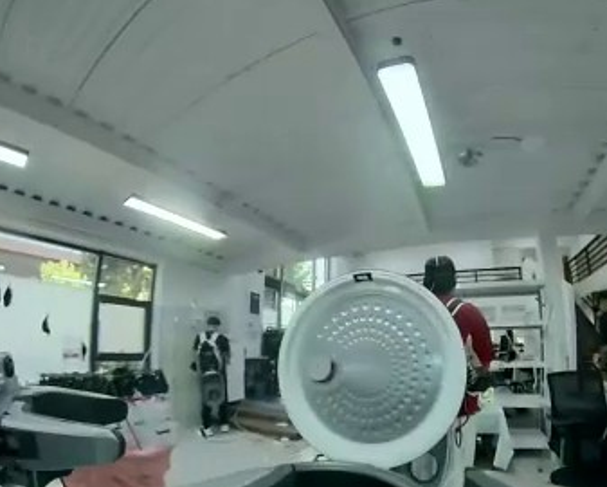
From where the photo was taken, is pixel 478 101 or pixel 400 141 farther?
pixel 400 141

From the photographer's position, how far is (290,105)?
6.852 ft

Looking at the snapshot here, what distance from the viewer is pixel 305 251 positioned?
4381 mm

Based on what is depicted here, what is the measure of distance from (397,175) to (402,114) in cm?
112.2

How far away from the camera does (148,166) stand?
8.449ft

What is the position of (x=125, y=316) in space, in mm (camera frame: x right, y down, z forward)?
(-2739, 909, 3886)

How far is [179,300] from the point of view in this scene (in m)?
4.462

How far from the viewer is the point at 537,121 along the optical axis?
5.575ft

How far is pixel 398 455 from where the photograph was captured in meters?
0.241

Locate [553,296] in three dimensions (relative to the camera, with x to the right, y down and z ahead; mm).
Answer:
(2781, 401, 2232)

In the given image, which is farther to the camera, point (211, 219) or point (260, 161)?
point (211, 219)

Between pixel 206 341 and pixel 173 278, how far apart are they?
1.257 metres

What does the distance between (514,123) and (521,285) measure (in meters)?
1.602

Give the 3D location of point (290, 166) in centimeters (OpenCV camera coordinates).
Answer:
(-13.2, -74.0, 278.2)

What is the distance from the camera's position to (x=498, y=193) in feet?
8.669

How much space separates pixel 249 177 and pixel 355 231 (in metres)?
1.707

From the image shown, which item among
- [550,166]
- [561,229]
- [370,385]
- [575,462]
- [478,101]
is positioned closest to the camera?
[370,385]

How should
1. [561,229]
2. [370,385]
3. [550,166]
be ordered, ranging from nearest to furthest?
[370,385] < [550,166] < [561,229]

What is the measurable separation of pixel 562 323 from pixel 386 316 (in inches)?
128.22

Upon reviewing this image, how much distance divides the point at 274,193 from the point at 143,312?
9.279 ft

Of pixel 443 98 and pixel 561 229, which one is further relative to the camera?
pixel 561 229

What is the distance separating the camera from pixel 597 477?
503 mm

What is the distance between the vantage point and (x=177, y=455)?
2.334 meters
